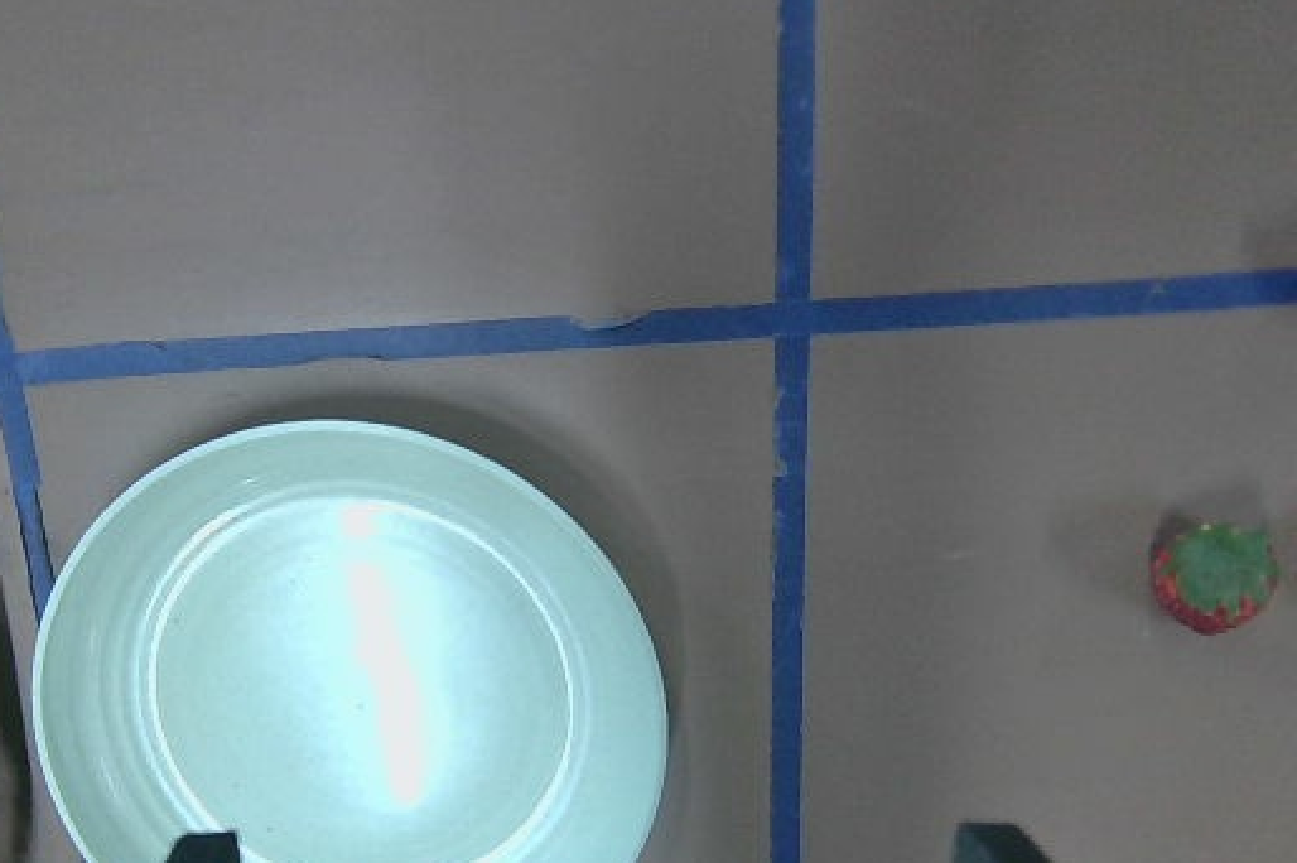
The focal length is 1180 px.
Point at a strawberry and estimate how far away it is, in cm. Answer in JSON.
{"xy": [1214, 574], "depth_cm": 32.5}
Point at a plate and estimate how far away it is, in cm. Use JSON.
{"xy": [334, 644], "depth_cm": 37.5}
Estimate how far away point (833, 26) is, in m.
0.315
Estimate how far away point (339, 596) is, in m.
0.370
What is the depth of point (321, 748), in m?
0.386
